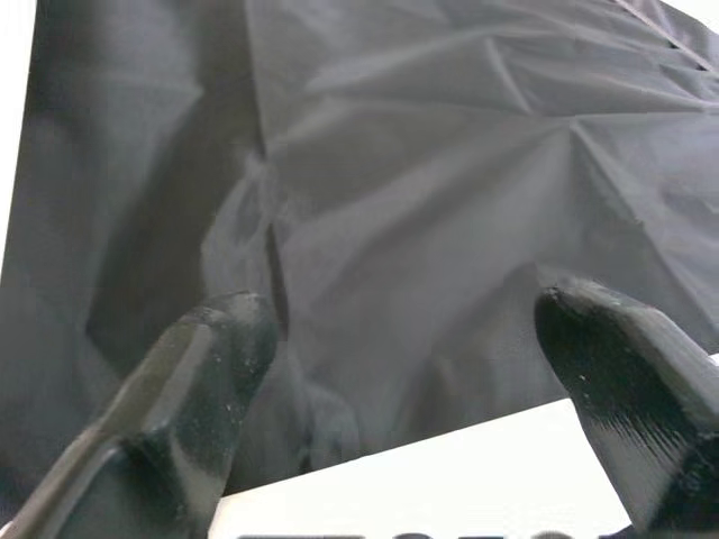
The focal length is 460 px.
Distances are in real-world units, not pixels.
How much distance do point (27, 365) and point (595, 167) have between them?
1.038 feet

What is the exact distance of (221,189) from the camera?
0.667 ft

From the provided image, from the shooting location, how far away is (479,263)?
0.701 feet

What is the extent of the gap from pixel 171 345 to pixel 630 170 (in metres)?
0.324

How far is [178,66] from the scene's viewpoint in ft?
0.824

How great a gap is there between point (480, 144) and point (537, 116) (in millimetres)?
76

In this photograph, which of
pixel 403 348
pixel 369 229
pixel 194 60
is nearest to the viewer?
pixel 403 348

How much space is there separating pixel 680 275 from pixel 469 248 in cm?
13.1

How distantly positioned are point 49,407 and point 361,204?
0.469ft

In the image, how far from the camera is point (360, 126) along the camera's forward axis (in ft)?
0.849

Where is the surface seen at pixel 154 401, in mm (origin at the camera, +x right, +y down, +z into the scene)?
(-28, 17, 61)

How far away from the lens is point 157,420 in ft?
0.194

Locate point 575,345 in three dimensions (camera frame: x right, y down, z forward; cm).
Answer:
(4.0, 1.3, 8.6)

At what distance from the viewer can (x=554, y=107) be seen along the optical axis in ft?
1.110

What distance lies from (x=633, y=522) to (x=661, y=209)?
0.268m

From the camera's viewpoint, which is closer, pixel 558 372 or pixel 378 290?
pixel 558 372

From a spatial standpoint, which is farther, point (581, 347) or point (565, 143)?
point (565, 143)

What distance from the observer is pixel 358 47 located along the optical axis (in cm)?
31.6

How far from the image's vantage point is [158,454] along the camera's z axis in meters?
0.060

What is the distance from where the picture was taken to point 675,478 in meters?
0.061

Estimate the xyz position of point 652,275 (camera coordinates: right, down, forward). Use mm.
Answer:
(156, 0, 247)

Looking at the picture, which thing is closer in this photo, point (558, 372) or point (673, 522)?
point (673, 522)

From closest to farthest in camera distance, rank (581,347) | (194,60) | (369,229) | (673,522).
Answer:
(673,522) < (581,347) < (369,229) < (194,60)
